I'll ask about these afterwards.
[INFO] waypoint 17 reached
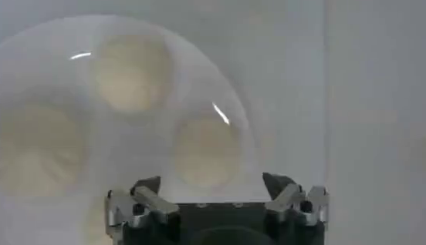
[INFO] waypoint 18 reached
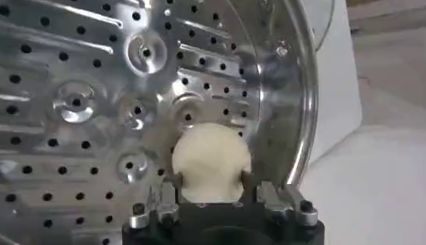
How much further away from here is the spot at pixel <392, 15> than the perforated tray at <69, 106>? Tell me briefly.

86.0 cm behind.

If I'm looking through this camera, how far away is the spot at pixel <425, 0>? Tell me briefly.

Around 94.6 cm.

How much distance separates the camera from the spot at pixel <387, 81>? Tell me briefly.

79.9 cm from the camera.

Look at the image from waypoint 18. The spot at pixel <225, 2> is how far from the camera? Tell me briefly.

24.7 cm, roughly.

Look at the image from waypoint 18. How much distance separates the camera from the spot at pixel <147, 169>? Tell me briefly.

Estimated at 23.8 cm.

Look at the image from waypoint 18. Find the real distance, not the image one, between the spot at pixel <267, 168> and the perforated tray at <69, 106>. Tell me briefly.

roughly 18.8 cm

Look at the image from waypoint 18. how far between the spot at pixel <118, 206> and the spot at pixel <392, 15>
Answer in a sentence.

I'd say 127.9 cm.

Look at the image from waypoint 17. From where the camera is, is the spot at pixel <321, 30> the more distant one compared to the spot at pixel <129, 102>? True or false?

true

